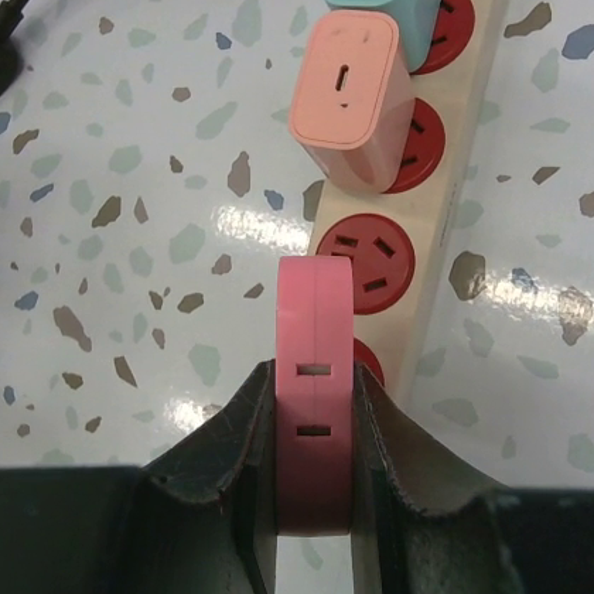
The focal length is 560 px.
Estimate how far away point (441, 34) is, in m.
0.20
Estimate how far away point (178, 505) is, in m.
0.04
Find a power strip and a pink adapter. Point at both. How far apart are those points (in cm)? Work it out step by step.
Power strip: pixel (395, 330), depth: about 19.5 cm
Pink adapter: pixel (354, 102), depth: about 15.9 cm
Difference in the image plane: about 6.9 cm
Depth difference = 19.5 - 15.9 = 3.6 cm
Distance = sqrt(difference in the image plane^2 + depth difference^2) = sqrt(6.9^2 + 3.6^2) = 7.8 cm
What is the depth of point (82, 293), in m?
0.28
